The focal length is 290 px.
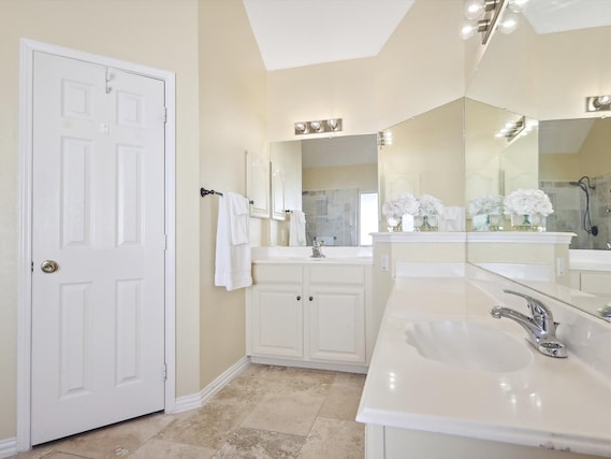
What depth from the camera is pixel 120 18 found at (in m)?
1.78

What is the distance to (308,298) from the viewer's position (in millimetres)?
2332

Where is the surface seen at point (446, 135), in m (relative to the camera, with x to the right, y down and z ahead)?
(1.05, -0.70, 2.15)

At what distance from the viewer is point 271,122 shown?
296cm

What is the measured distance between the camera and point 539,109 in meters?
0.88

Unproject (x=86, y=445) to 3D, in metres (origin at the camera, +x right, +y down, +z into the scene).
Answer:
(-1.12, 1.11, 1.57)

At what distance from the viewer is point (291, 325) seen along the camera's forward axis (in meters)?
2.37

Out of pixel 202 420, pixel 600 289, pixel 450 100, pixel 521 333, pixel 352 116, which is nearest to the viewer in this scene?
pixel 600 289

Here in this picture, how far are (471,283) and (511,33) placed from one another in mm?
1171

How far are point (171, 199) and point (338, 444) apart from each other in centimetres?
166

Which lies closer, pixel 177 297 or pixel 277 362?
pixel 177 297

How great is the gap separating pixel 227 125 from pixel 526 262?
2085 millimetres

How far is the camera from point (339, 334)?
7.43ft

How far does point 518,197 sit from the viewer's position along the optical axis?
110cm

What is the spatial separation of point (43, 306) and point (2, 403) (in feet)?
1.59

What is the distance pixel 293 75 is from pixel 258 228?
5.01 feet

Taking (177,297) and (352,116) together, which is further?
(352,116)

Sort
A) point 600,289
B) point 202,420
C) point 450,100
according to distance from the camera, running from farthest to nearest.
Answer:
point 450,100 > point 202,420 > point 600,289

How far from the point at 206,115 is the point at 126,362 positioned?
1600mm

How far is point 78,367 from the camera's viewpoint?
1659 millimetres

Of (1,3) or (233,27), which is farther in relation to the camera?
(233,27)

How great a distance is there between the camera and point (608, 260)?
2.08ft

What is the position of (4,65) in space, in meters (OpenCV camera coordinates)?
(-1.51, -0.83, 1.56)
